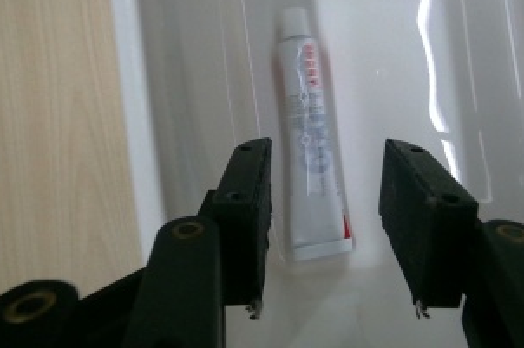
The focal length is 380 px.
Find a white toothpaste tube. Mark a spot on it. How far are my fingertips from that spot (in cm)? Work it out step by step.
Where the fingertips would meet: pixel (319, 162), depth ≈ 11.2 cm
White toothpaste tube: pixel (313, 148), depth ≈ 20.9 cm
Ahead = object depth - fingertip depth = 20.9 - 11.2 = 9.7 cm
Right of the fingertips ≈ 0.4 cm
Down from the fingertips ≈ -0.2 cm
Total distance = √(ahead² + right² + down²) = √(9.7² + 0.4² + (-0.2)²) = 9.7 cm
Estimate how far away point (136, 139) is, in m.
0.227
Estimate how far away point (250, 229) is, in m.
0.073
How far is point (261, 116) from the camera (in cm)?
22.4
